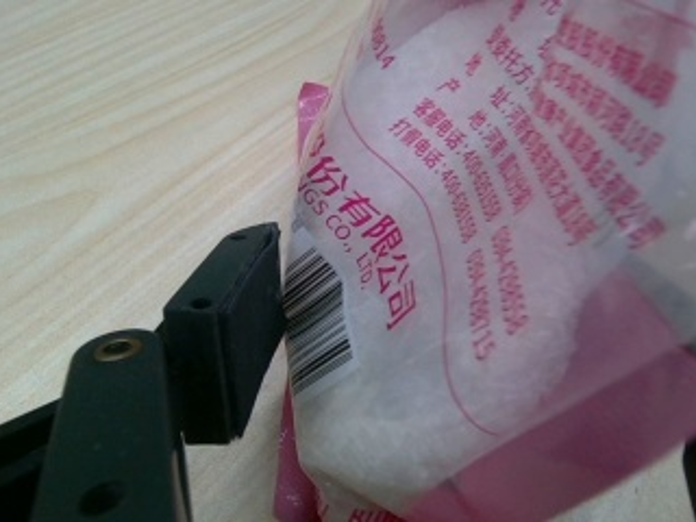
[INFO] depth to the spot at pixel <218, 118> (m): 0.174
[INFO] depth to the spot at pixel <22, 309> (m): 0.130
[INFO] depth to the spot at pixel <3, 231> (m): 0.144
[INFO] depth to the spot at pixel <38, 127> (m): 0.169
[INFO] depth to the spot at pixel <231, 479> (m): 0.109
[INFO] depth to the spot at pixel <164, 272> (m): 0.137
